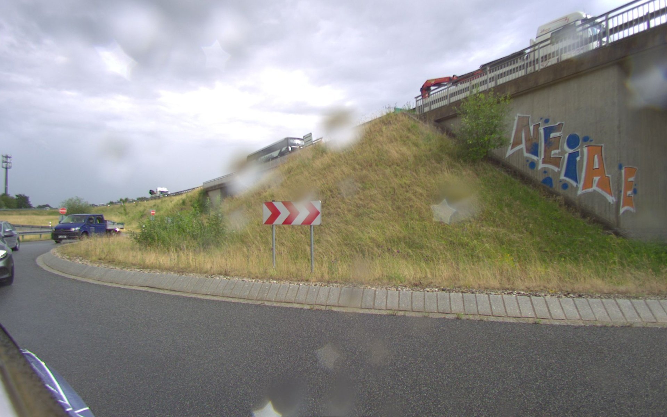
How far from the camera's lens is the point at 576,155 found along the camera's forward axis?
38.7 ft

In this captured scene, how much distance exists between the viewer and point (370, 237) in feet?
32.1

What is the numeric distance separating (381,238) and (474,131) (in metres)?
5.83

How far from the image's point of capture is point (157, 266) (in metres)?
8.45

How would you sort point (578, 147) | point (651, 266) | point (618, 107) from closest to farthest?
1. point (651, 266)
2. point (618, 107)
3. point (578, 147)

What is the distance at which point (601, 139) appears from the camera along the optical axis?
1112cm

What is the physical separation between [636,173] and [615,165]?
1004 mm

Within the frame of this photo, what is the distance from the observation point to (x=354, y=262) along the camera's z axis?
27.7 feet

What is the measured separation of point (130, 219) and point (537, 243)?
287 feet

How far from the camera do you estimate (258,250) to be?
359 inches

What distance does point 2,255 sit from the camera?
7087 mm

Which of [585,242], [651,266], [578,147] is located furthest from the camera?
[578,147]

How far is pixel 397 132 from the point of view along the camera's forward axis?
15.1 metres

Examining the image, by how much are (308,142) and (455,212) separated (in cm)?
1604

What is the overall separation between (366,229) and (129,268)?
617cm

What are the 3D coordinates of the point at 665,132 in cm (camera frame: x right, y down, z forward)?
(1179, -253, 1214)

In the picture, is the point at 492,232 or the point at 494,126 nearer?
the point at 492,232

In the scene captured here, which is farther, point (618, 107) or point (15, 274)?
point (618, 107)

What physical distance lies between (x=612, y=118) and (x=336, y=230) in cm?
929

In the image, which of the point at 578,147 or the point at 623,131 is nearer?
the point at 623,131

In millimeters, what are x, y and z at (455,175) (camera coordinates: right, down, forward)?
(4371, -1073, 11898)

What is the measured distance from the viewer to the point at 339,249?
943 cm

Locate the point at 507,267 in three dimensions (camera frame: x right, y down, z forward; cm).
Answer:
(387, 127, 750)
